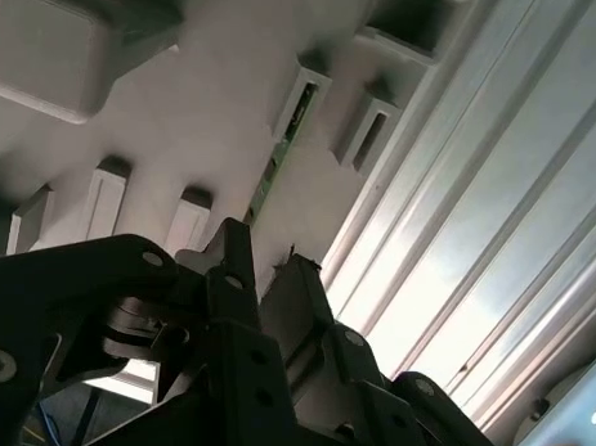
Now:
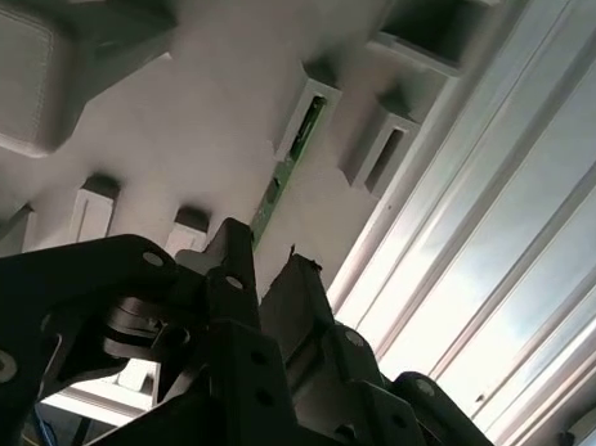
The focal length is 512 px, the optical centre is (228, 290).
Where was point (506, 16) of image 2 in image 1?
[475, 12]
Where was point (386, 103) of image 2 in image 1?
[372, 90]
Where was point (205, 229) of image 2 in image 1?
[208, 206]
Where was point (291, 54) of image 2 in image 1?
[287, 47]
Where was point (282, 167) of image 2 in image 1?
[279, 148]
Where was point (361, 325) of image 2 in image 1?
[351, 298]
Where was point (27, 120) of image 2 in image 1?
[71, 91]
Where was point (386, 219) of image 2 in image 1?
[373, 198]
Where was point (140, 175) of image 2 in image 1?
[150, 157]
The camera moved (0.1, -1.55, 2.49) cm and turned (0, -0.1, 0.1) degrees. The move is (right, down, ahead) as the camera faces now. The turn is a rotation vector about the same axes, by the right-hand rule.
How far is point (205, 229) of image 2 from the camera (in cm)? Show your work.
Match in image 1: (208, 206)
Lens distortion: small
Corrected for the turn = (208, 206) rotated by (0, 0.1, -0.1) degrees = (209, 206)
Parallax in y = 206 - 229 = -23 px
Pixels from centre = 206 - 290 = -84 px
Depth = (focal length * move down - pixels from centre * move ahead) / parallax = (512 * (-1.55) - (-84) * 2.49) / (-23) = (-793.6 - (-209.16)) / (-23) = -584.44 / (-23) = 25.4 cm
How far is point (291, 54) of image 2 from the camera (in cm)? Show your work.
Match in image 1: (287, 47)
Lens distortion: small
Corrected for the turn = (287, 47) rotated by (0, 0.1, -0.1) degrees = (287, 47)
Parallax in y = 47 - 54 = -7 px, too small to triangulate
Estimated depth ≈ 21.6 cm
